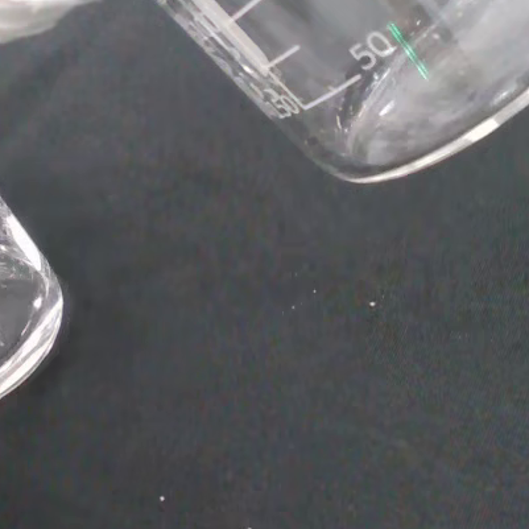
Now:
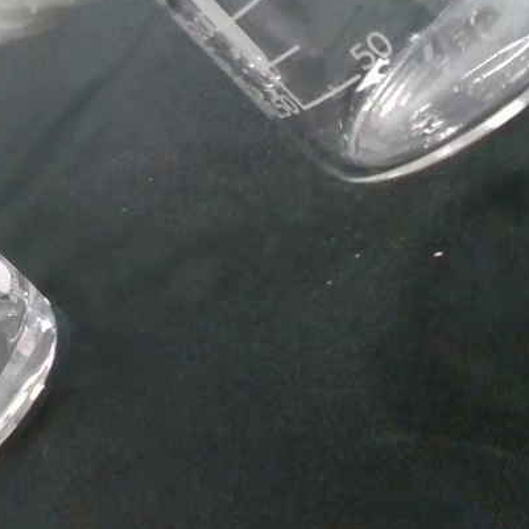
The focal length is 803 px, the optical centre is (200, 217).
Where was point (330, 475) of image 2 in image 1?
[295, 446]
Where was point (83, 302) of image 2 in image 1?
[80, 275]
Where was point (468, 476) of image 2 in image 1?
[388, 459]
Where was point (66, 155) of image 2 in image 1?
[41, 123]
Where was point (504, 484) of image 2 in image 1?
[410, 467]
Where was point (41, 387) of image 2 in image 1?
[50, 345]
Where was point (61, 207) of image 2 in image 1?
[44, 178]
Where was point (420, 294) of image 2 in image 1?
[360, 327]
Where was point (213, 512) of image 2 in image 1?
[209, 461]
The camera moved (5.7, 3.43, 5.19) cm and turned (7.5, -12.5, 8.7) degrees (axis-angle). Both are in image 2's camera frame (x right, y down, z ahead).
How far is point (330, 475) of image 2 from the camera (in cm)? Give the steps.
Same point in image 1: (295, 446)
Lens distortion: small
Corrected for the turn = (295, 446) rotated by (-7.5, 12.5, -8.7) degrees = (536, 549)
Parallax in x = 536 - 330 = 206 px
Pixels from centre = 536 - 200 = 336 px
Depth = (focal length * move right - pixels from centre * move ahead) / parallax = (803 * 5.7 - 336 * 5.19) / 206 = (4577.1 - 1743.84) / 206 = 2833.26 / 206 = 13.8 cm
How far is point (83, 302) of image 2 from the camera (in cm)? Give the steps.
Same point in image 1: (80, 275)
Lens distortion: small
Corrected for the turn = (80, 275) rotated by (-7.5, 12.5, -8.7) degrees = (274, 386)
Parallax in x = 274 - 83 = 191 px
Pixels from centre = 274 - 200 = 74 px
Depth = (focal length * move right - pixels from centre * move ahead) / parallax = (803 * 5.7 - 74 * 5.19) / 191 = (4577.1 - 384.06) / 191 = 4193.04 / 191 = 22.0 cm
